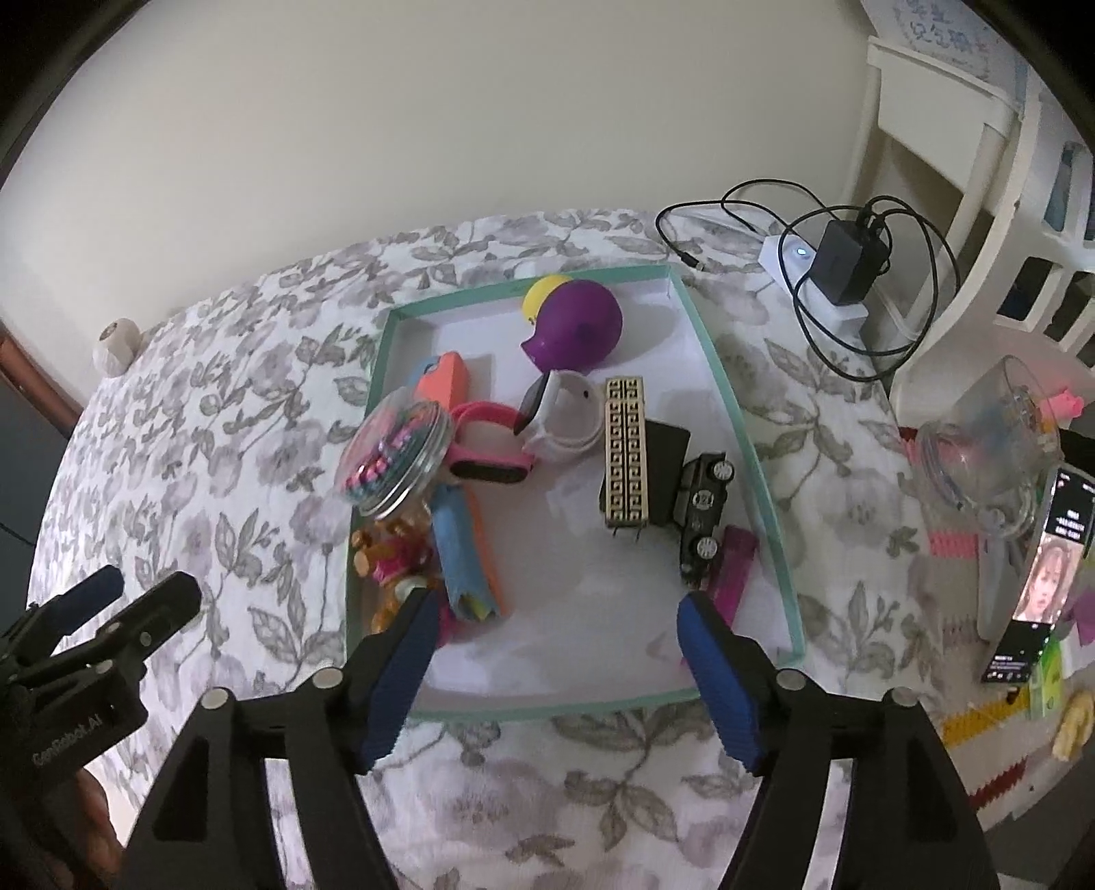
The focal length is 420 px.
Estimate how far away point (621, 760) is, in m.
0.179
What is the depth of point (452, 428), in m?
0.198
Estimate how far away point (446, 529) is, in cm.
20.1
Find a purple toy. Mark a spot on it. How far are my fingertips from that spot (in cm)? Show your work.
Where the fingertips would meet: at (558, 599), depth ≈ 12.9 cm
Purple toy: at (580, 322), depth ≈ 24.4 cm
Forward = object depth - fingertip depth = 24.4 - 12.9 = 11.5 cm
Right of the fingertips ≈ 1.4 cm
Down from the fingertips ≈ -13.4 cm
Distance = sqrt(forward^2 + right^2 + down^2) = sqrt(11.5^2 + 1.4^2 + (-13.4)^2) = 17.7 cm
